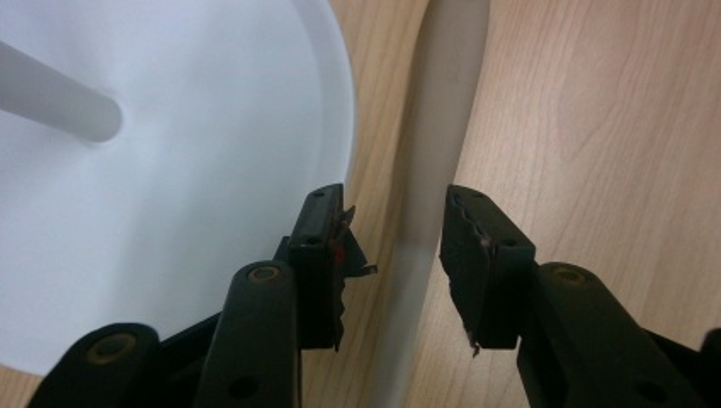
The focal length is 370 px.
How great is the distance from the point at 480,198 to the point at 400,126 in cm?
7.1

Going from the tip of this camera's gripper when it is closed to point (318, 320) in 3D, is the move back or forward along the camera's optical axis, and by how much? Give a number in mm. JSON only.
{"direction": "back", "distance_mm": 33}

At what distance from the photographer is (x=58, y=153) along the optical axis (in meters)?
0.153

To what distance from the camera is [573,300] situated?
0.063 m

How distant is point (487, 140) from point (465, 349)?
0.088m

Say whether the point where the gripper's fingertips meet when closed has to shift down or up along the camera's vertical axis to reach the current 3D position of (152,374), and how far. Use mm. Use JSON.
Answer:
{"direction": "down", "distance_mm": 24}

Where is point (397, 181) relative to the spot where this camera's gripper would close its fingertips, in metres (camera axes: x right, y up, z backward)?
(0.006, 0.012, -0.045)

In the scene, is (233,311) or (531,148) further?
(531,148)

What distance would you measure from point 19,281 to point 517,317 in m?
0.189

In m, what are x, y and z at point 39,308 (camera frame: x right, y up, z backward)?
(-0.132, -0.043, -0.150)

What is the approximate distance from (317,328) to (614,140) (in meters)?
0.146

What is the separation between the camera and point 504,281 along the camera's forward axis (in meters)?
0.074

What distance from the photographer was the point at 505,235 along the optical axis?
0.249ft

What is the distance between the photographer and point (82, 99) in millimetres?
133

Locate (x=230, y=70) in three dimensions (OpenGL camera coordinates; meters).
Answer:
(-0.054, 0.055, -0.151)

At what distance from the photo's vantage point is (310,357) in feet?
0.509

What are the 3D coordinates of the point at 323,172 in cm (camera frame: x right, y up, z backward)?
(-1.5, 1.3, -14.7)

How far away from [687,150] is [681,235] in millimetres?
35

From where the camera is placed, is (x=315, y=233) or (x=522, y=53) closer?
(x=315, y=233)

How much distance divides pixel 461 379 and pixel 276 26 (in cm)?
16.5

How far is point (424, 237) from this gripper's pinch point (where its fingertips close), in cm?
3.1

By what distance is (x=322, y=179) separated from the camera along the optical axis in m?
0.147

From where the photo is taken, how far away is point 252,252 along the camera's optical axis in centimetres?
14.8

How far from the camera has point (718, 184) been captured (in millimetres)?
149

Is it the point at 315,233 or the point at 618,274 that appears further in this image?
the point at 618,274
